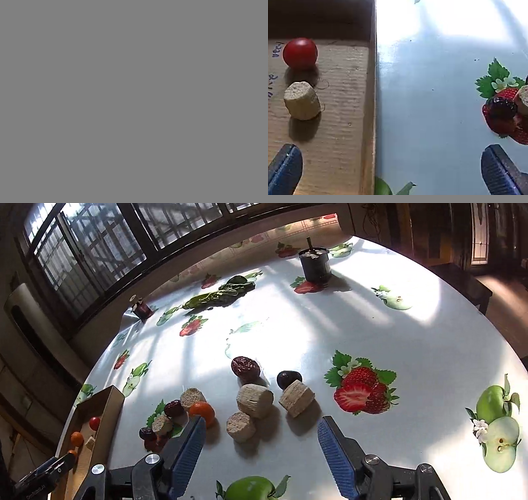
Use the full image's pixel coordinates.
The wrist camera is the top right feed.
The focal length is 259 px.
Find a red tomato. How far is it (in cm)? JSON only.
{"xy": [300, 53], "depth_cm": 21.4}
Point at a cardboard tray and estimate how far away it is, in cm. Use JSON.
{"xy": [370, 112], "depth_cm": 18.3}
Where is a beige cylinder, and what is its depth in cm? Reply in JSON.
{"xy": [302, 100], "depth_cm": 18.3}
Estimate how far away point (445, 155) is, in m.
0.189
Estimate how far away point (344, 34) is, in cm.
26.4
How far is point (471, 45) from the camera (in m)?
0.266
